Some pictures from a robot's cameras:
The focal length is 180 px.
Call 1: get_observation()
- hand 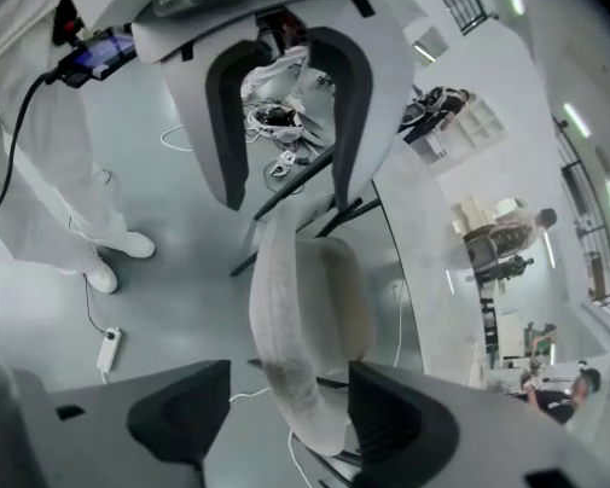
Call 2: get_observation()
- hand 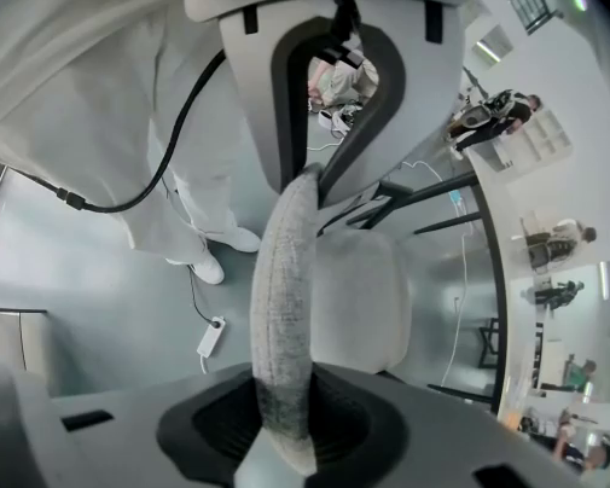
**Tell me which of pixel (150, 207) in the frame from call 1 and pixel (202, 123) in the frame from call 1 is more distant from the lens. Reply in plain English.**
Of pixel (150, 207) in the frame from call 1 and pixel (202, 123) in the frame from call 1, the one sitting further away is pixel (150, 207) in the frame from call 1.

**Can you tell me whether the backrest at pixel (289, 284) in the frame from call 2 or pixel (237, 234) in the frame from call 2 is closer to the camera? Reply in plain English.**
Looking at the backrest at pixel (289, 284) in the frame from call 2 and pixel (237, 234) in the frame from call 2, the camera sits closer to the backrest at pixel (289, 284) in the frame from call 2.

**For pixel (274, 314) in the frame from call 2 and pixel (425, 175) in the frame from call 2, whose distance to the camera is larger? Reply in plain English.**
Ranking pixel (274, 314) in the frame from call 2 and pixel (425, 175) in the frame from call 2 by depth, the farther comes out as pixel (425, 175) in the frame from call 2.

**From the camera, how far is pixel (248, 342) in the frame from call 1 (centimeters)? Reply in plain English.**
The estimated depth of pixel (248, 342) in the frame from call 1 from the camera is 76.6 cm.

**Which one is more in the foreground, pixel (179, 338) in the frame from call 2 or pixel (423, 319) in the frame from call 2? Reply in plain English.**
The nearer to the camera, of pixel (179, 338) in the frame from call 2 and pixel (423, 319) in the frame from call 2, is pixel (179, 338) in the frame from call 2.

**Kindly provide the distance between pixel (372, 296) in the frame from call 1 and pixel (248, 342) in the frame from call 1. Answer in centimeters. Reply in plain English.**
The estimated distance from pixel (248, 342) in the frame from call 1 to pixel (372, 296) in the frame from call 1 is 101.9 cm.

